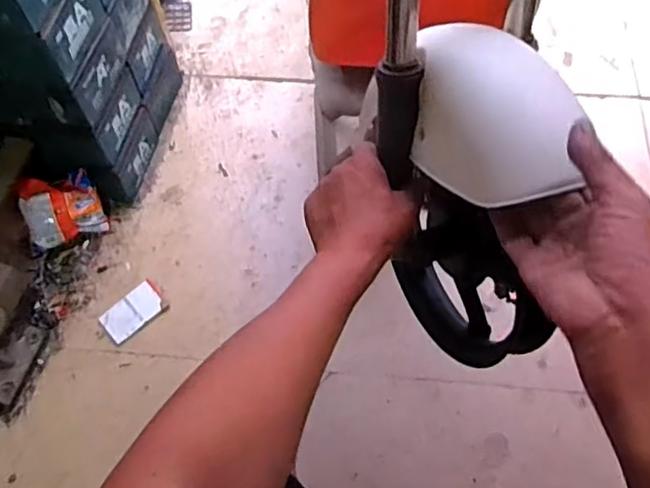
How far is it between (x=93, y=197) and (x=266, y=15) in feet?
1.857

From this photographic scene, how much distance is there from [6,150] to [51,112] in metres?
0.110

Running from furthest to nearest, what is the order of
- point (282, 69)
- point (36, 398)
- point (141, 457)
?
point (282, 69) > point (36, 398) > point (141, 457)

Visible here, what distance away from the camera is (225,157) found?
1112 millimetres

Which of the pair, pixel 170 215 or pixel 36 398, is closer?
pixel 36 398

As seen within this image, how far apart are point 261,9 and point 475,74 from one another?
0.914 meters

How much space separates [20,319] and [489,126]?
786mm

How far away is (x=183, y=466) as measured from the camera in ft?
1.069

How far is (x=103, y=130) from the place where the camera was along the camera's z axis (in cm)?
92.7

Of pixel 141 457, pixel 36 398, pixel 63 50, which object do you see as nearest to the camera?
pixel 141 457

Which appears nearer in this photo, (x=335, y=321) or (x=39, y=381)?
(x=335, y=321)

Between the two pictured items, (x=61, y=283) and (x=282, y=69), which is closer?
(x=61, y=283)

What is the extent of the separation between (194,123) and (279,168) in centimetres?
19.9

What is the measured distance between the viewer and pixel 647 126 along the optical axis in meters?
1.136

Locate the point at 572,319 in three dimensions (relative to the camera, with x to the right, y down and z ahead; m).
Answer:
(0.151, 0.046, 0.363)

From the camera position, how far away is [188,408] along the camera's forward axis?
35.9cm

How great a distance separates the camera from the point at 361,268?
478mm

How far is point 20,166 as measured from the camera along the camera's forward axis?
0.940m

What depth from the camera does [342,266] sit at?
47.6 cm

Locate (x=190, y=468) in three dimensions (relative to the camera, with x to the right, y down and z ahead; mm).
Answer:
(-76, 126, 328)

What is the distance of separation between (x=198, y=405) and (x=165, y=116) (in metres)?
0.901

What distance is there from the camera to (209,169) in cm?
109.4

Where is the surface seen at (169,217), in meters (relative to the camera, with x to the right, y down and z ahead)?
(-0.282, -0.048, 1.052)
